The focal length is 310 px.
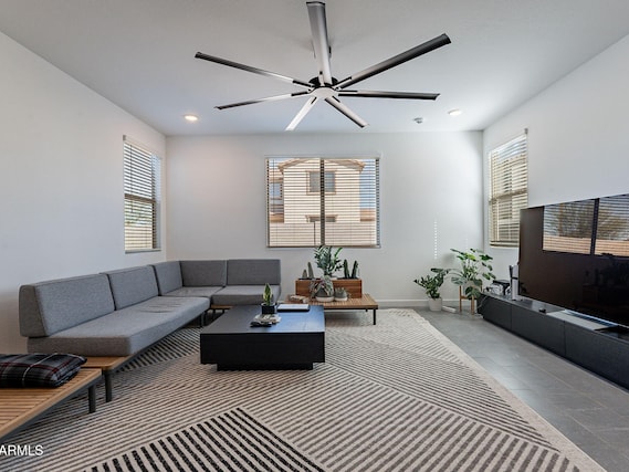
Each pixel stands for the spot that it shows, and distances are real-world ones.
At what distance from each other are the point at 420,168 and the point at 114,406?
494 centimetres

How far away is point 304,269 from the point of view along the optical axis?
519 cm

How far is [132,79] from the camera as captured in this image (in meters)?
3.30

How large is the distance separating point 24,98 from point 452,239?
5.58 m

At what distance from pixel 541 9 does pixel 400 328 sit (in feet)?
11.0

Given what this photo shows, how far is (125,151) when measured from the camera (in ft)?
13.8

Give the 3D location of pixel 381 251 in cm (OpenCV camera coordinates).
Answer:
(114, 26, 515)

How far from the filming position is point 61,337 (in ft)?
7.62

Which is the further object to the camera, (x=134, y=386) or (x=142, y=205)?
(x=142, y=205)

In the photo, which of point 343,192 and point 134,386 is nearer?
point 134,386

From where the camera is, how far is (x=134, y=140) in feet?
14.2

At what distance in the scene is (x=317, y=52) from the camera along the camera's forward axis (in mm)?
2091

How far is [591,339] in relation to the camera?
8.30ft

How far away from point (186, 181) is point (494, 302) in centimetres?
504

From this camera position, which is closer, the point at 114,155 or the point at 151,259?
the point at 114,155

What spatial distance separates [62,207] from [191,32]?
2162mm

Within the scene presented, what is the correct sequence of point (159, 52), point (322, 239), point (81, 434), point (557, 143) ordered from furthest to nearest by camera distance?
point (322, 239) > point (557, 143) > point (159, 52) > point (81, 434)

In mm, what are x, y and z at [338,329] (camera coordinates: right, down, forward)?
(311, 1194, 3894)

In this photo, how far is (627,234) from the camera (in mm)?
2290

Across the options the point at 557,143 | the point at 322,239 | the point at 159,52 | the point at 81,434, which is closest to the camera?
the point at 81,434

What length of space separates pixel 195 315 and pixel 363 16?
3.29 m

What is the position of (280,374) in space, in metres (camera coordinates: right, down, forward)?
(-0.29, 1.18, 2.63)

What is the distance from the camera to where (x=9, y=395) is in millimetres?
1750
